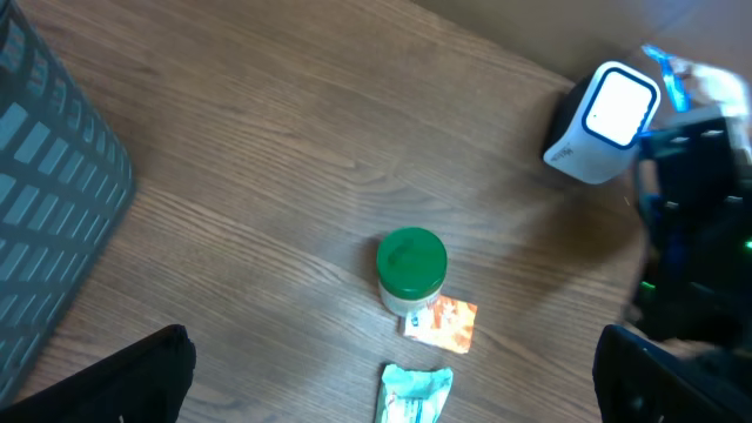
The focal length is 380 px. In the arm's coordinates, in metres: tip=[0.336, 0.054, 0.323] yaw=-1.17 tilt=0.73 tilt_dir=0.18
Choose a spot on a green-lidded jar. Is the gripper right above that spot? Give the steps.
Green-lidded jar: pixel (411, 256)
Where the gripper would land: (314, 319)
Gap right in the image ≈ 0.082 m
Gap up in the image ≈ 0.059 m
Image right, in the arm's axes = (cos(yaw), sin(yaw)) = (cos(-1.17), sin(-1.17)) = (0.390, -0.921)
Image up, in the arm's axes = (-sin(yaw), cos(yaw)) = (0.921, 0.390)
Move = gap right · image right + gap up · image up = 0.082 · (0.390, -0.921) + 0.059 · (0.921, 0.390) = (0.086, -0.053) m
New position = tip + move = (0.336, 0.054) + (0.086, -0.053) = (0.422, 0.001) m
Length of the move = √(0.086² + (-0.053)²) = 0.101 m
Lined up (within 0.02 m)? 0.101 ≥ 0.02, so no
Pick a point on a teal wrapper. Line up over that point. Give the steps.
Teal wrapper: pixel (414, 393)
Where the gripper would land: (314, 319)
Gap right in the image ≈ 0.102 m
Gap up in the image ≈ -0.072 m
Image right, in the arm's axes = (cos(yaw), sin(yaw)) = (cos(-1.17), sin(-1.17)) = (0.390, -0.921)
Image up, in the arm's axes = (-sin(yaw), cos(yaw)) = (0.921, 0.390)
Move = gap right · image right + gap up · image up = 0.102 · (0.390, -0.921) + (-0.072) · (0.921, 0.390) = (-0.027, -0.122) m
New position = tip + move = (0.336, 0.054) + (-0.027, -0.122) = (0.309, -0.068) m
Length of the move = √((-0.027)² + (-0.122)²) = 0.125 m
Lined up before the move (within 0.02 m)? 0.125 ≥ 0.02, so no
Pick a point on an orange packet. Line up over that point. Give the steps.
Orange packet: pixel (437, 324)
Where the gripper would land: (314, 319)
Gap right in the image ≈ 0.128 m
Gap up in the image ≈ -0.004 m
Image right, in the arm's axes = (cos(yaw), sin(yaw)) = (cos(-1.17), sin(-1.17)) = (0.390, -0.921)
Image up, in the arm's axes = (-sin(yaw), cos(yaw)) = (0.921, 0.390)
Move = gap right · image right + gap up · image up = 0.128 · (0.390, -0.921) + (-0.004) · (0.921, 0.390) = (0.046, -0.119) m
New position = tip + move = (0.336, 0.054) + (0.046, -0.119) = (0.382, -0.065) m
Length of the move = √(0.046² + (-0.119)²) = 0.128 m
Lined up before the move (within 0.02 m)? 0.128 ≥ 0.02, so no
